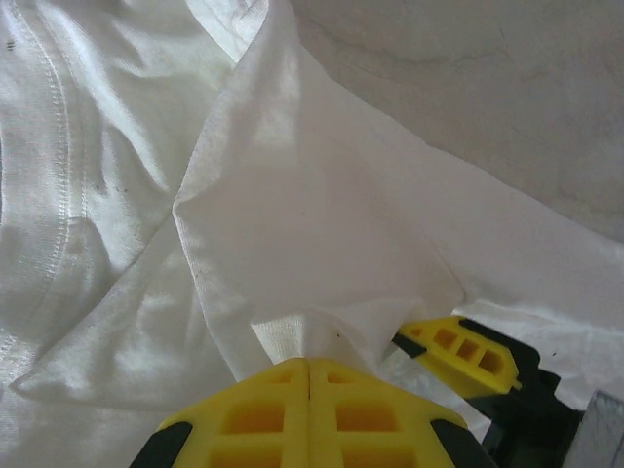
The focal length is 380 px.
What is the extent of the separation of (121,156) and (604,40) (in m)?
0.48

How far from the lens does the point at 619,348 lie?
0.42 metres

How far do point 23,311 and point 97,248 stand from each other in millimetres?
36

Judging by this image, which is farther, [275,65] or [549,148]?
[549,148]

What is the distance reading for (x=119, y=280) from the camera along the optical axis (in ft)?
0.55

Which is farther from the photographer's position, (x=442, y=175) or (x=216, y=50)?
(x=442, y=175)

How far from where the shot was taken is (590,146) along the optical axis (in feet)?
1.27

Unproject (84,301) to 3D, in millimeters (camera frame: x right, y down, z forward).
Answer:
(-95, 28, 162)

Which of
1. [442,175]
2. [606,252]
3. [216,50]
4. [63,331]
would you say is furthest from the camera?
[606,252]

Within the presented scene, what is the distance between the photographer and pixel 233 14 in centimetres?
17.1

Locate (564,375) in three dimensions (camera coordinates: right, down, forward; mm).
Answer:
(250, 136, 367)

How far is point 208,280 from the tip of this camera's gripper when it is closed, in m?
0.09

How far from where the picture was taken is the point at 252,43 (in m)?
0.17

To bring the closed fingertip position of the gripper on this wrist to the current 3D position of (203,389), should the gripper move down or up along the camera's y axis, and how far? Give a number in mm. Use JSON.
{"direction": "down", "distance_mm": 41}

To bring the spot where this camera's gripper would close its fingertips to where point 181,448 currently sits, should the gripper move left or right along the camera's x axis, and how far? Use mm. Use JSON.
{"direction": "left", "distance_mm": 20}

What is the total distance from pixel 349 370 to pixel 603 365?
0.46 m

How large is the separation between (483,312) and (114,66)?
29.0cm

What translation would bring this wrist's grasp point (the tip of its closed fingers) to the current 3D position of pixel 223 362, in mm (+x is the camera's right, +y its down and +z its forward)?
(-43, 29, 101)

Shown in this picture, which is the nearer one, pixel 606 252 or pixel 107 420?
pixel 107 420

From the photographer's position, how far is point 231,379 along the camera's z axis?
0.644ft

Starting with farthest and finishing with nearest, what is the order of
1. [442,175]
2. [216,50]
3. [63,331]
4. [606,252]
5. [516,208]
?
[606,252] → [516,208] → [442,175] → [216,50] → [63,331]

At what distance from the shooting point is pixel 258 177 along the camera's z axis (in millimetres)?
187

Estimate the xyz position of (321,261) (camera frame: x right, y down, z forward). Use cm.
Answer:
(0.8, 1.4, 20.4)

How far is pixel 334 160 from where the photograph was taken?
0.22 metres

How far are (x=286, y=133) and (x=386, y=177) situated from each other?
0.08 m

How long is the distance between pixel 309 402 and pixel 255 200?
0.423 feet

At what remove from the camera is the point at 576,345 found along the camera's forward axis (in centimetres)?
37.8
